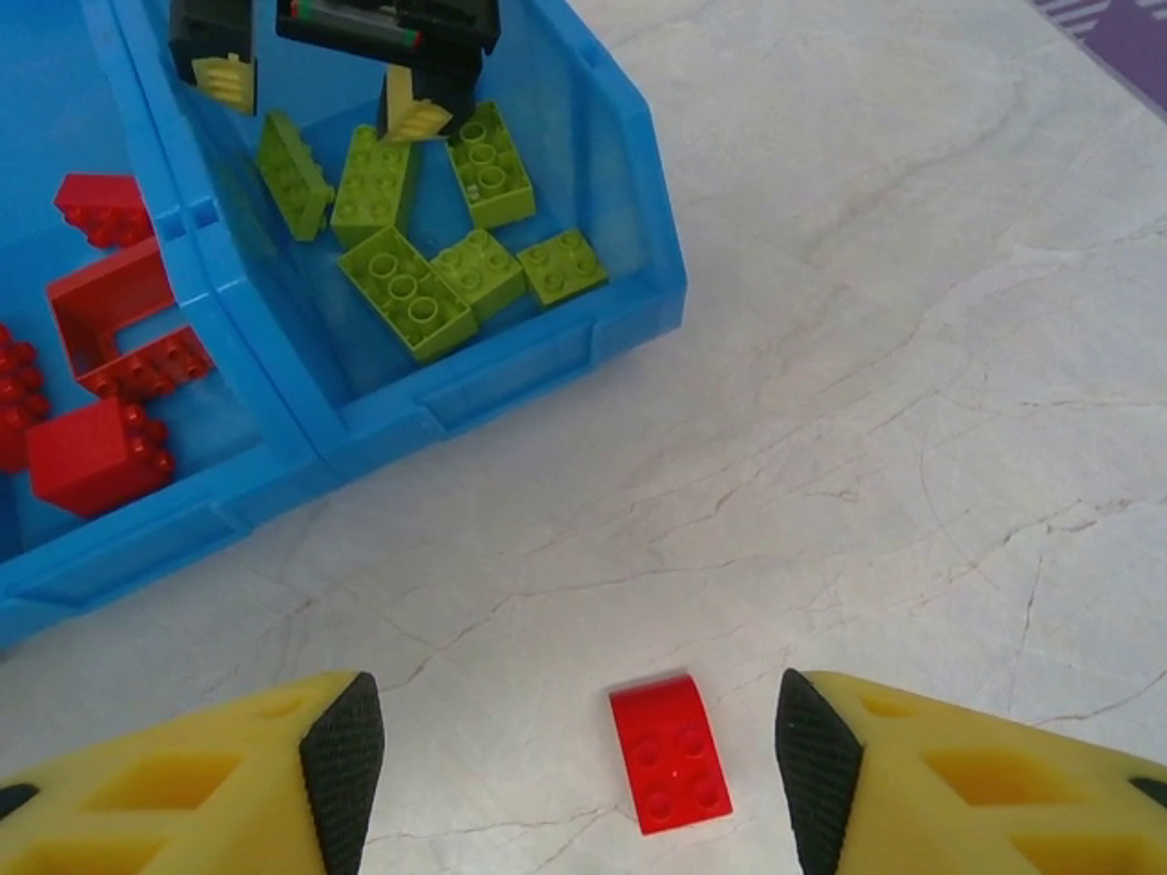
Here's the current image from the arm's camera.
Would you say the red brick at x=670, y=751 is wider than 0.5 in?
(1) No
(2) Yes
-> 2
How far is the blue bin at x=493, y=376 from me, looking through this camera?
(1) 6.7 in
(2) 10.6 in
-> 2
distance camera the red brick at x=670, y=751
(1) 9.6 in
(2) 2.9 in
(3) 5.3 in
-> 1
